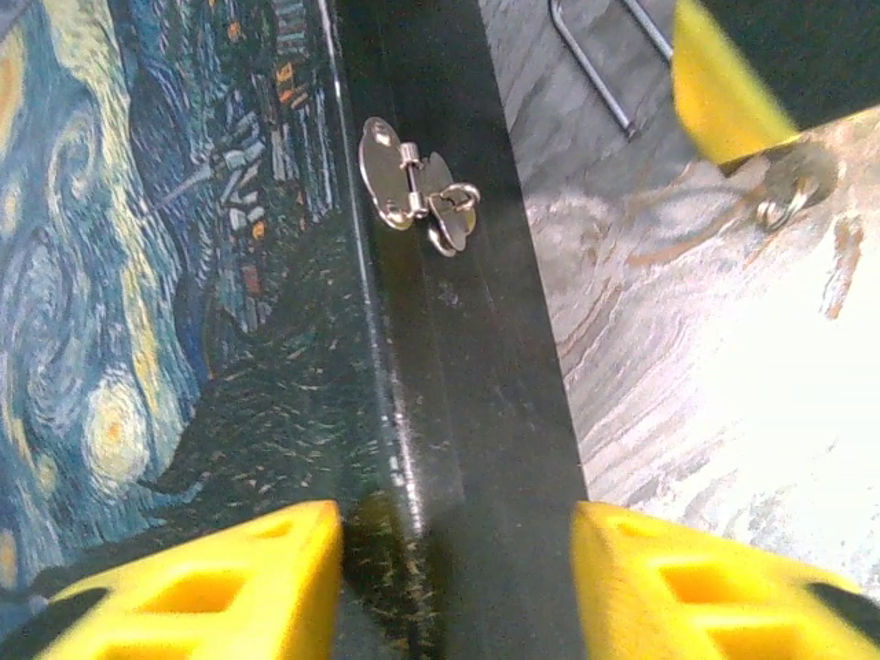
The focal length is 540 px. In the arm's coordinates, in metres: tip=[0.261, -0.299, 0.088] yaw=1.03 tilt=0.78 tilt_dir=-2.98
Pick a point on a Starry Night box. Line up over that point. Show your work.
Starry Night box: pixel (138, 275)
Where the gripper would land: (454, 533)
Error right in the image ≈ -0.081 m
Error up in the image ≈ 0.053 m
Image right, in the arm's axes = (cos(yaw), sin(yaw)) = (cos(1.03), sin(1.03)) = (0.515, 0.857)
Image up, in the arm's axes = (-sin(yaw), cos(yaw)) = (-0.857, 0.515)
Move = error right × image right + error up × image up = -0.081 × (0.515, 0.857) + 0.053 × (-0.857, 0.515) = (-0.087, -0.042) m
Target = tip + move = (0.261, -0.299) + (-0.087, -0.042) = (0.174, -0.341) m
Distance to move = √((-0.087)² + (-0.042)²) = 0.097 m
Lined up before the move (within 0.02 m)? 0.097 ≥ 0.02, so no
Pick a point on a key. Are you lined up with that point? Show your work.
Key: pixel (781, 206)
Where the gripper would land: (454, 533)
Error right in the image ≈ 0.051 m
Error up in the image ≈ 0.070 m
Image right, in the arm's axes = (cos(yaw), sin(yaw)) = (cos(1.03), sin(1.03)) = (0.515, 0.857)
Image up, in the arm's axes = (-sin(yaw), cos(yaw)) = (-0.857, 0.515)
Move = error right × image right + error up × image up = 0.051 × (0.515, 0.857) + 0.070 × (-0.857, 0.515) = (-0.034, 0.080) m
Target = tip + move = (0.261, -0.299) + (-0.034, 0.080) = (0.227, -0.219) m
Distance to move = √((-0.034)² + 0.080²) = 0.087 m
Lined up (within 0.02 m)? 0.087 ≥ 0.02, so no
